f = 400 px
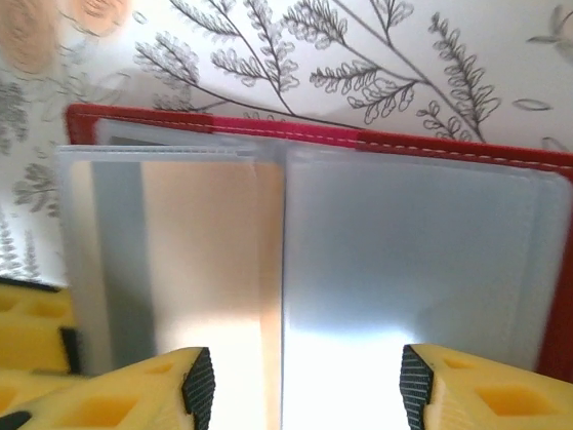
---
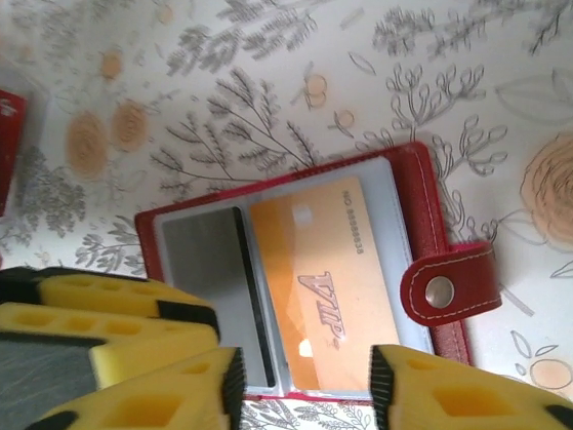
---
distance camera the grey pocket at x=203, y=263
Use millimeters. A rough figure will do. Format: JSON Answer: {"result_mm": 199}
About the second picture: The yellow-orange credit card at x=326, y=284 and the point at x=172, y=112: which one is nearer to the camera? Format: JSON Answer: {"result": "yellow-orange credit card at x=326, y=284"}
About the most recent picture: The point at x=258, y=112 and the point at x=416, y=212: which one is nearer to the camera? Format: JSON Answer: {"result": "point at x=416, y=212"}
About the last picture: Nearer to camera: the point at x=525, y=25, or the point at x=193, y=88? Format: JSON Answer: {"result": "point at x=525, y=25"}
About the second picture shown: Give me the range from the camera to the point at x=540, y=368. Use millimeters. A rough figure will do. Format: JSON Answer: {"result_mm": 137}
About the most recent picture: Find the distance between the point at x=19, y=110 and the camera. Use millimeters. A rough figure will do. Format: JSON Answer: {"result_mm": 264}
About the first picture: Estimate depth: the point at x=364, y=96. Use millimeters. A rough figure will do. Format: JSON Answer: {"result_mm": 96}
